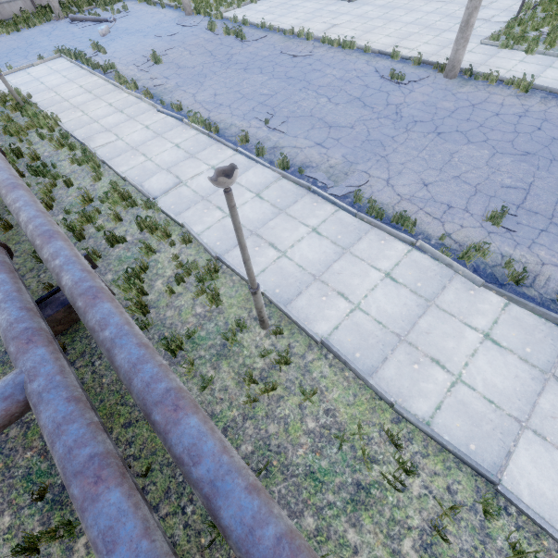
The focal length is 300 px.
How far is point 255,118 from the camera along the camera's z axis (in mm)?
10399

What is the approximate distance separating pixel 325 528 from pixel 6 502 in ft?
14.9

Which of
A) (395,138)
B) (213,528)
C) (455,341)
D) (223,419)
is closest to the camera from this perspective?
(213,528)

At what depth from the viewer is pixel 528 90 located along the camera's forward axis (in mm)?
9978

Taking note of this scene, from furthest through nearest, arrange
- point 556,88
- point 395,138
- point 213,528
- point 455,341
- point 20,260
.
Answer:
1. point 556,88
2. point 395,138
3. point 20,260
4. point 455,341
5. point 213,528

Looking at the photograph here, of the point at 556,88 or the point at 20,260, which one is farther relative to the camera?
the point at 556,88

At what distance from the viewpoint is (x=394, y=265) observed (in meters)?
6.18

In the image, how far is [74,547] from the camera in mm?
3946

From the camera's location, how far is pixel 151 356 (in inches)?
163

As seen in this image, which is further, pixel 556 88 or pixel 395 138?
pixel 556 88

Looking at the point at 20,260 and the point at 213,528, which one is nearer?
the point at 213,528

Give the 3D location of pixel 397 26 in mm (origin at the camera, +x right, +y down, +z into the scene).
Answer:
(5948, -12645, 14789)

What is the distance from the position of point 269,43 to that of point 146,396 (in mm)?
17381

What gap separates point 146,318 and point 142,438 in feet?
6.65

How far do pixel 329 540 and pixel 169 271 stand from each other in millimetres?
5471

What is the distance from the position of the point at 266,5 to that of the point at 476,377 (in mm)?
24384

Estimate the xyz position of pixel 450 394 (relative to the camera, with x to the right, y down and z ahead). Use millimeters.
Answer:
(2700, 1820, 4611)

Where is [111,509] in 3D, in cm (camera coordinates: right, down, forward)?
(-174, 239, 309)

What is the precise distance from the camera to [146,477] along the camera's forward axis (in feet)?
14.2

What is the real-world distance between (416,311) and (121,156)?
9836 millimetres

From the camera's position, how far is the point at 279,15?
17.6 metres

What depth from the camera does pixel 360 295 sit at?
5818 millimetres

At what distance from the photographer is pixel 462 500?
3.85 meters
